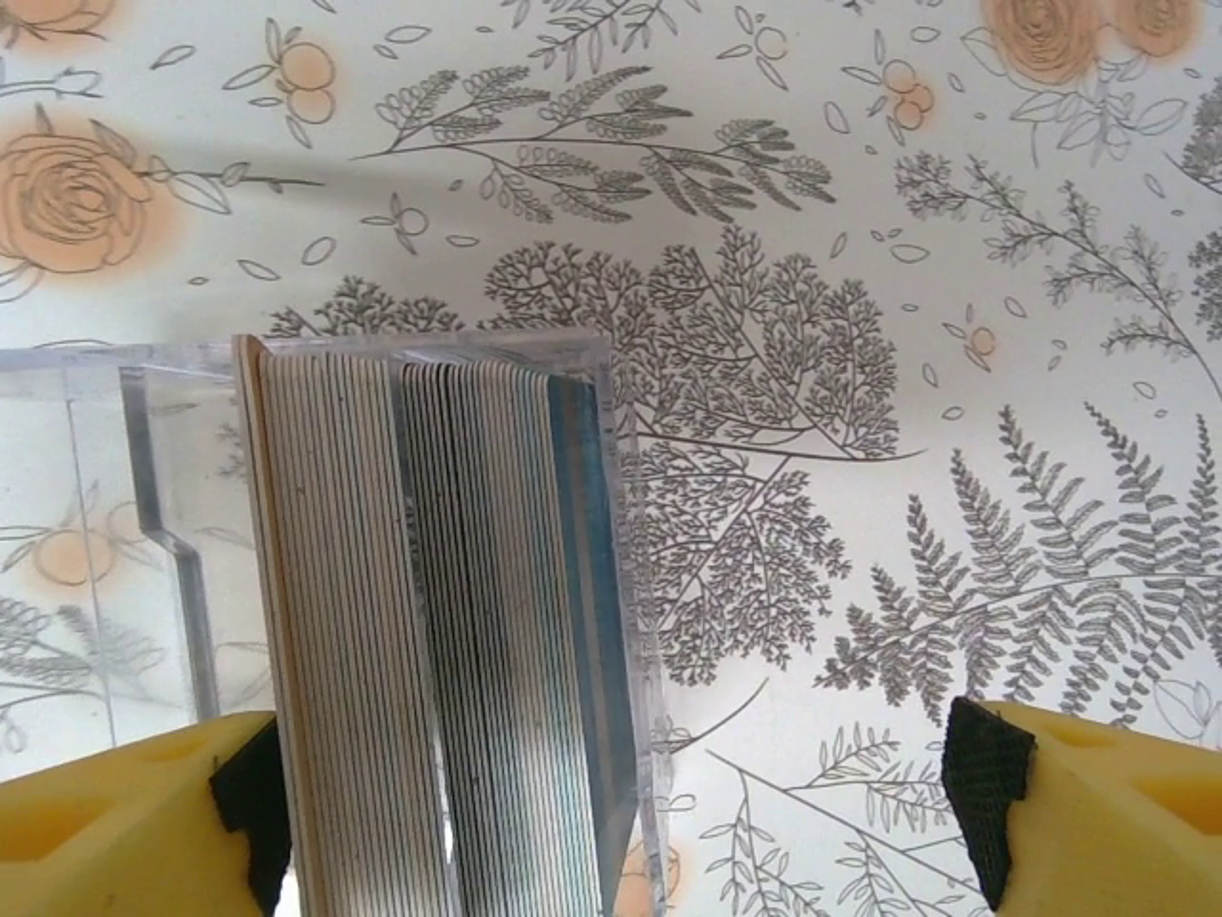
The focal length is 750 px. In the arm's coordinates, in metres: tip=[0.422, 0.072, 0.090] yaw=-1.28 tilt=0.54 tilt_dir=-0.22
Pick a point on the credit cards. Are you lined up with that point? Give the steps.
Credit cards: pixel (442, 631)
Spot straight below the gripper: (620, 735)
Gap right in the picture ≈ -0.021 m
Gap up in the picture ≈ 0.016 m
Picture right, in the arm's axes = (cos(yaw), sin(yaw)) = (cos(-1.28), sin(-1.28)) = (0.287, -0.958)
Picture up, in the arm's axes = (-sin(yaw), cos(yaw)) = (0.958, 0.287)
Move = gap right × picture right + gap up × picture up = -0.021 × (0.287, -0.958) + 0.016 × (0.958, 0.287) = (0.009, 0.025) m
Goal = tip + move = (0.422, 0.072) + (0.009, 0.025) = (0.431, 0.097) m
Distance to move = √(0.009² + 0.025²) = 0.027 m
Lined up (within 0.02 m)? 0.027 ≥ 0.02, so no
